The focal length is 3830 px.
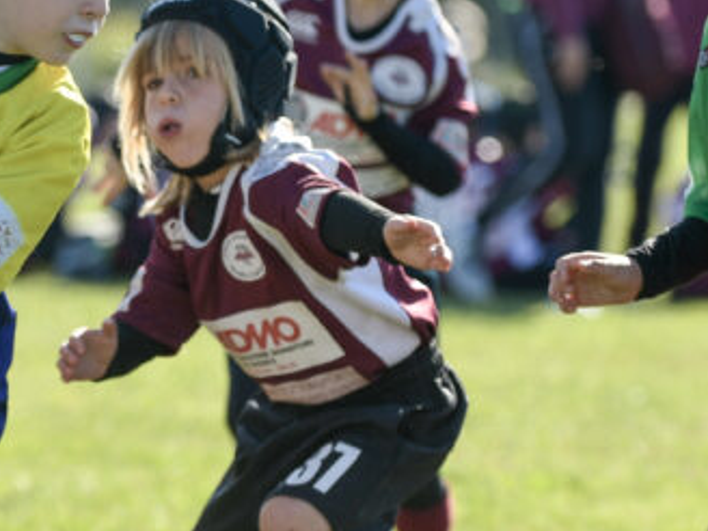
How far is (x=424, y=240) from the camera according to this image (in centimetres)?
728

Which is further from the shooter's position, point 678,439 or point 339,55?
point 678,439

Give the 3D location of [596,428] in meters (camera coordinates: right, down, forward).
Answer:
(1.11, 0.75, 17.67)

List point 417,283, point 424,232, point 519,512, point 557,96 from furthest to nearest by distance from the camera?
point 557,96, point 519,512, point 417,283, point 424,232

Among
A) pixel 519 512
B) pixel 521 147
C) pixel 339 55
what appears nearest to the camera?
pixel 339 55

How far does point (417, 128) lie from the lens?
10651mm

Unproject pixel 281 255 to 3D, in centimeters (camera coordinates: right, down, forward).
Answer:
(-16, -2, 823)

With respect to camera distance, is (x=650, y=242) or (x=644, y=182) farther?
(x=644, y=182)

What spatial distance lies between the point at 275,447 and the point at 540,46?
13.1 m

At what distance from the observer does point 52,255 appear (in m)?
30.1

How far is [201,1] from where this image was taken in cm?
842

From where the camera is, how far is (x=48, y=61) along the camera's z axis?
7.82 metres

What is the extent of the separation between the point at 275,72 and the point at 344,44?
8.12 feet

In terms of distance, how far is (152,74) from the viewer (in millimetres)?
8415

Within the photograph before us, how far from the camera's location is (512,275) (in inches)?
1024

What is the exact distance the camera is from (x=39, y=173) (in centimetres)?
754

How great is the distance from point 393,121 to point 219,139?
2.10 m

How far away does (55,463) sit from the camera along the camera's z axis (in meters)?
16.8

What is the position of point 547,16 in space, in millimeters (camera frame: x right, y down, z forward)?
(1058, -1367, 21065)

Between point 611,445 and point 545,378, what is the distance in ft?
9.96

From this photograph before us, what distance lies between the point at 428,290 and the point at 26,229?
165 cm

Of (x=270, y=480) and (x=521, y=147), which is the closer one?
(x=270, y=480)

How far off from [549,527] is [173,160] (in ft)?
19.1
